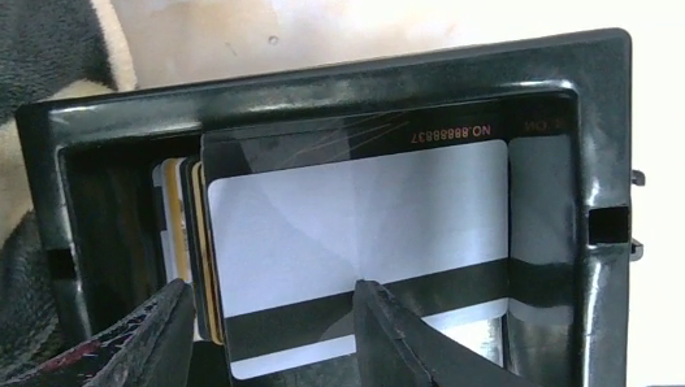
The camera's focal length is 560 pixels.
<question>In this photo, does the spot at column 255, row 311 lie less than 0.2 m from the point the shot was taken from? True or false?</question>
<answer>True.</answer>
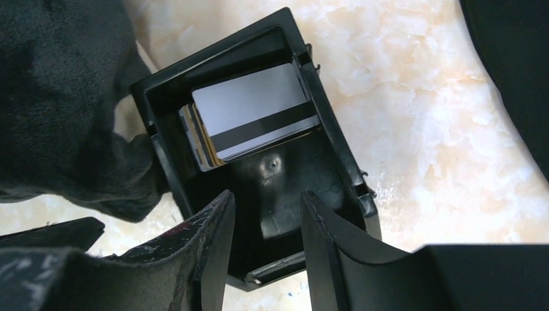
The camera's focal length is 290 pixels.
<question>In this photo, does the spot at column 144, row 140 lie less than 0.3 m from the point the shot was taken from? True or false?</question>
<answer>True.</answer>
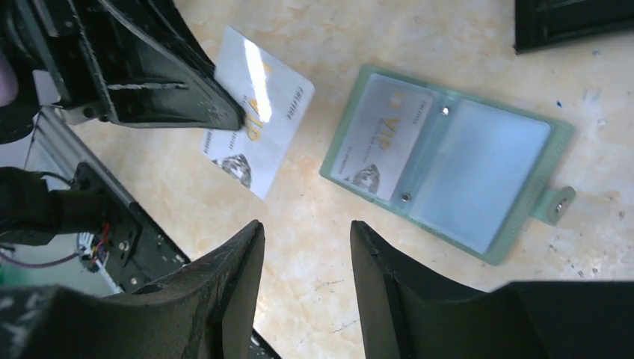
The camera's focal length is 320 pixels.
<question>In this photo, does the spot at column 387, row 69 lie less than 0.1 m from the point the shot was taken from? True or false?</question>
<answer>False.</answer>
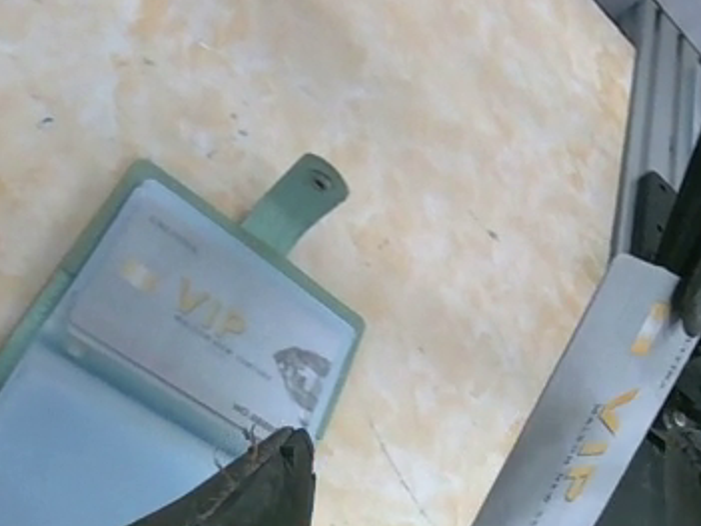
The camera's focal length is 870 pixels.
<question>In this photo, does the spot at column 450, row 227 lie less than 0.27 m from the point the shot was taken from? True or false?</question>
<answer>False.</answer>
